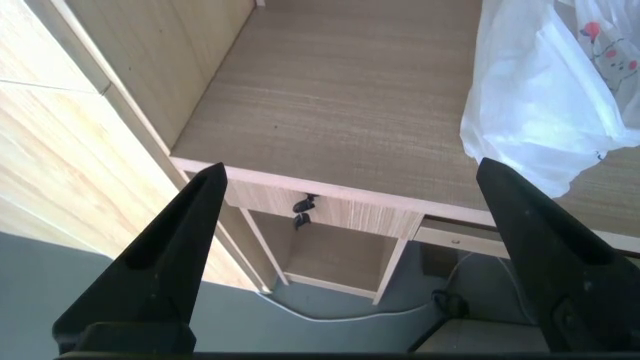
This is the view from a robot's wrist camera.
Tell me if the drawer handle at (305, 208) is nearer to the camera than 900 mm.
Yes

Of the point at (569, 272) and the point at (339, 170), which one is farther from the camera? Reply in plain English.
Looks like the point at (339, 170).

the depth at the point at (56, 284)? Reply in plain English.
I'd estimate 1091 mm.

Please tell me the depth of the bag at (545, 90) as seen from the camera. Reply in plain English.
It's 270 mm away.

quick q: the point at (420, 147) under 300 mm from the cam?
No

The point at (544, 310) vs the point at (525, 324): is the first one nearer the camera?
Yes

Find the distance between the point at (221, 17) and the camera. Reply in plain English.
Around 461 mm.

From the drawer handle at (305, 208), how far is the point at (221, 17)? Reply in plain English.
approx 303 mm

